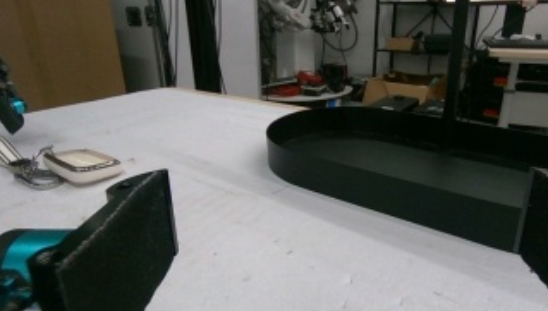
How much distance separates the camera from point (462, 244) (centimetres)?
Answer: 21.5 centimetres.
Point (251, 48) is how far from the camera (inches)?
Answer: 106.2 inches.
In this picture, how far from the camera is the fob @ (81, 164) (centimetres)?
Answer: 33.6 centimetres.
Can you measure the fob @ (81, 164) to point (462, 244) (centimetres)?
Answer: 30.8 centimetres.
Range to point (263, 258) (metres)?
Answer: 0.216 metres.
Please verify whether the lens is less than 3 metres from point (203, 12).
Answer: Yes.
